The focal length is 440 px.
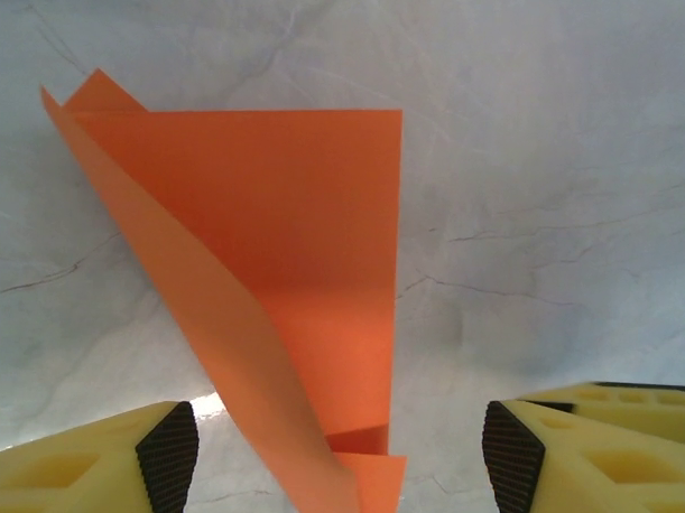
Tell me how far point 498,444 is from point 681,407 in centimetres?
9.6

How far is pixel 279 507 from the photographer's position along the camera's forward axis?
0.150 meters

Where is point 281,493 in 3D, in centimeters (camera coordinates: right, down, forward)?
(-2.1, 8.1, 14.9)

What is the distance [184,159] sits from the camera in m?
0.112

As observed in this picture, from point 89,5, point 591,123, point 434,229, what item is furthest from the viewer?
point 591,123

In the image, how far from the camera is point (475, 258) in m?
0.174

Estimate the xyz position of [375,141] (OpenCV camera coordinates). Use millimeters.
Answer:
(10, -36, 140)

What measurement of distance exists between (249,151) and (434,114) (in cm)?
6.9

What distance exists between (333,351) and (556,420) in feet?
0.226

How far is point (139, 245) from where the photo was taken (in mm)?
110

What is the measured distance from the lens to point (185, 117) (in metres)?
0.111

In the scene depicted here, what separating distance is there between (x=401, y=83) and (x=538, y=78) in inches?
2.63

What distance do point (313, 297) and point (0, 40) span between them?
95 millimetres

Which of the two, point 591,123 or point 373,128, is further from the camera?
point 591,123

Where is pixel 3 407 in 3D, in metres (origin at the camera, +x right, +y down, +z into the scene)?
(-0.083, 0.037, 0.105)

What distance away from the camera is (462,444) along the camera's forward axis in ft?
0.623

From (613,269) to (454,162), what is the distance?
0.401ft

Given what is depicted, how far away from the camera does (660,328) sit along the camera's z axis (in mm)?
258

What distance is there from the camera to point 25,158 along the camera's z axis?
99 mm

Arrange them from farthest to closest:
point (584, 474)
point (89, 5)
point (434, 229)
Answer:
point (434, 229), point (89, 5), point (584, 474)

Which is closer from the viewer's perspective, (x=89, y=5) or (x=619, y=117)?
(x=89, y=5)

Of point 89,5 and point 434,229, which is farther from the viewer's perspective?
point 434,229

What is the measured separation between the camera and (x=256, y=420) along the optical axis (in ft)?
0.427
